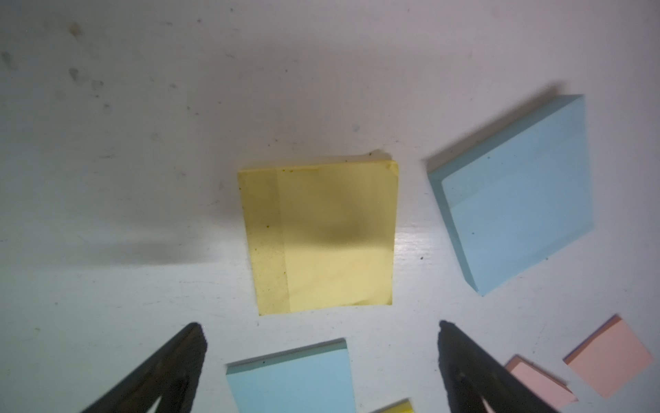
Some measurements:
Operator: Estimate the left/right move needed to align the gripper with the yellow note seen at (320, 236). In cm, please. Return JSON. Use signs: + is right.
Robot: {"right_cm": -0.3}
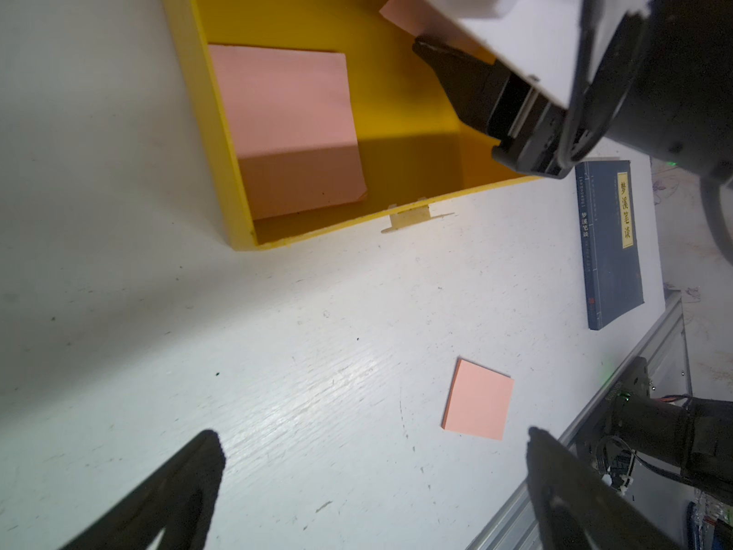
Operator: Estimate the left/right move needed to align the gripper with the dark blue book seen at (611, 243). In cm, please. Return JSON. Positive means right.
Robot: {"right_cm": 28.8}
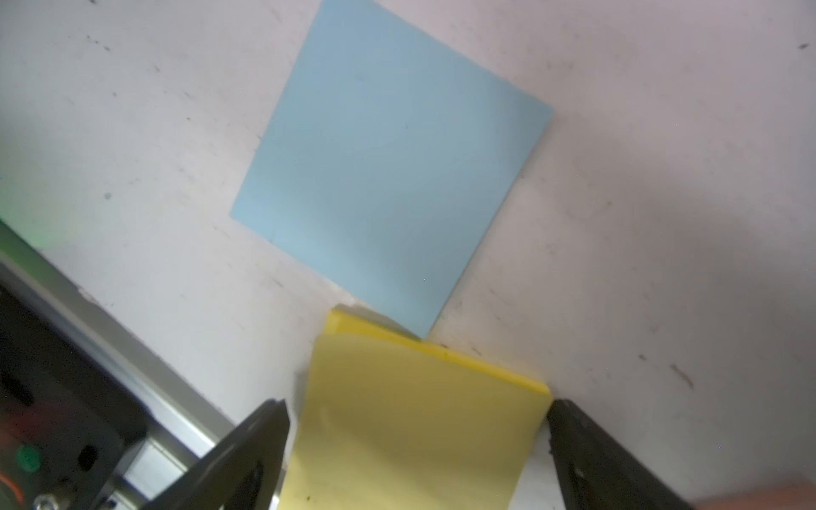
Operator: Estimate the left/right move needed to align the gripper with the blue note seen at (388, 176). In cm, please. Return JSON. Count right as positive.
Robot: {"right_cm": -0.7}
